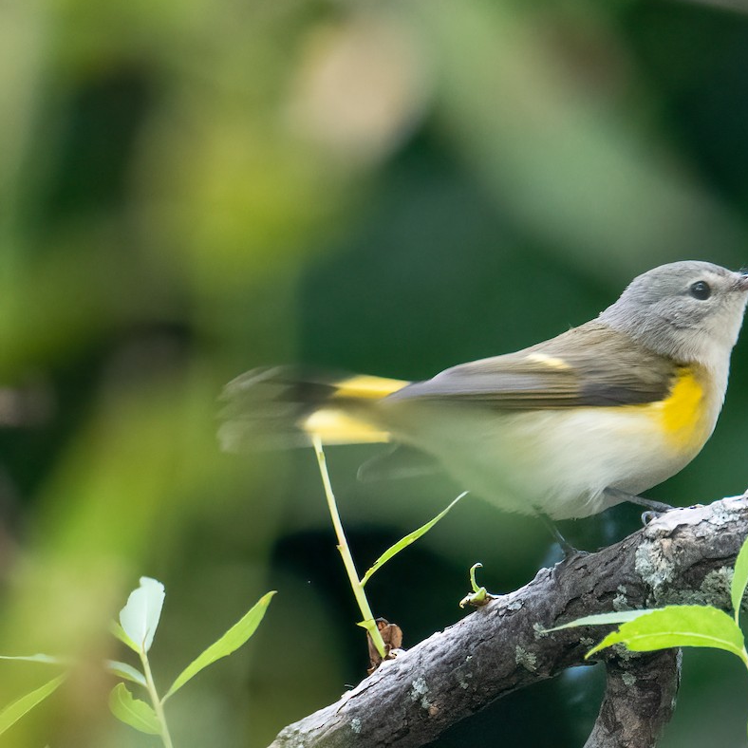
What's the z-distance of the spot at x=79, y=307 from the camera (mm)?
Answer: 368 mm.
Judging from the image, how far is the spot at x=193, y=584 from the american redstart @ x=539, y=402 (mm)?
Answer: 95 mm.
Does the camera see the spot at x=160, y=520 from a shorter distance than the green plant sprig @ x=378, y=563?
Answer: No.
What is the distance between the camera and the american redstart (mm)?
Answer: 374 mm.
